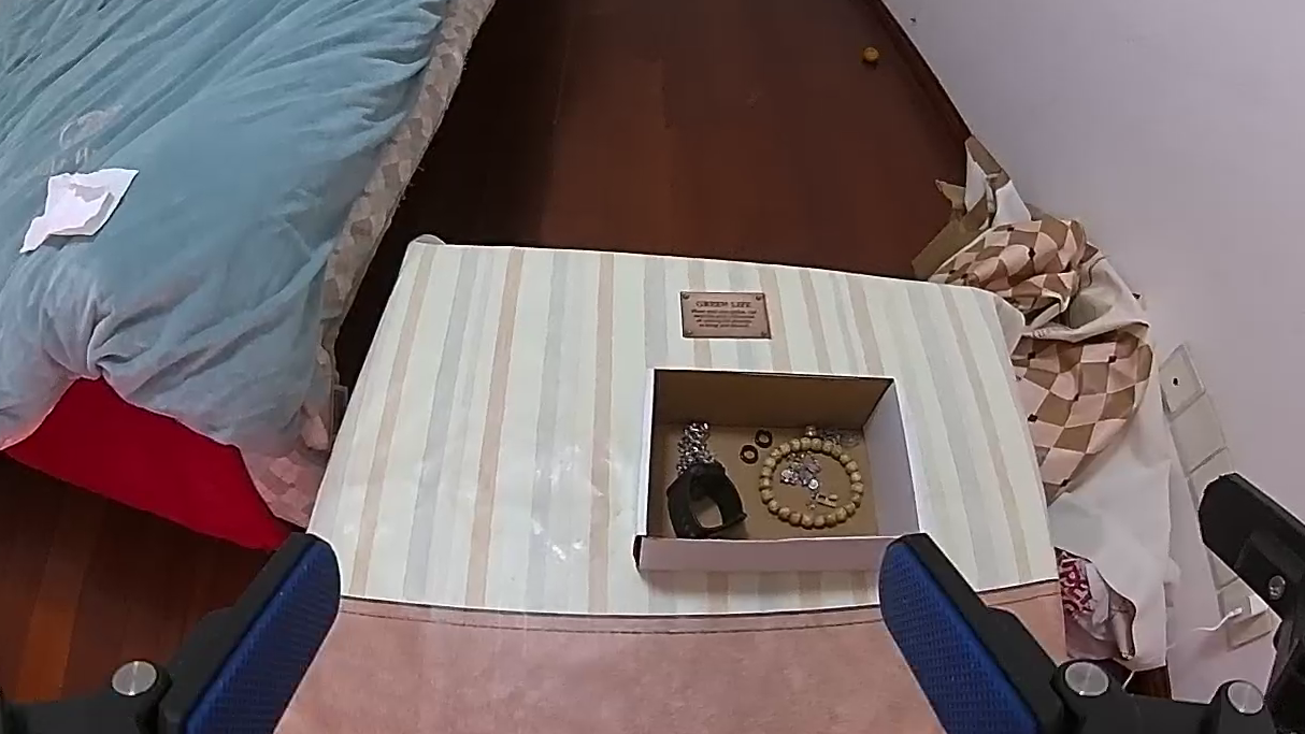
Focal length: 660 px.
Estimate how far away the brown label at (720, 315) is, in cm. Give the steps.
Physical size ≈ 7.5 cm
Opposite edges: (680, 315), (768, 315)
Size in pixels = 768 - 680 = 88 px
Depth = focal length × physical size / size in pixels = 660 × 7.5 / 88 = 56.2 cm
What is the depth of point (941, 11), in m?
1.399
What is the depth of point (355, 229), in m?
0.641
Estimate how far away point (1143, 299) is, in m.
0.777
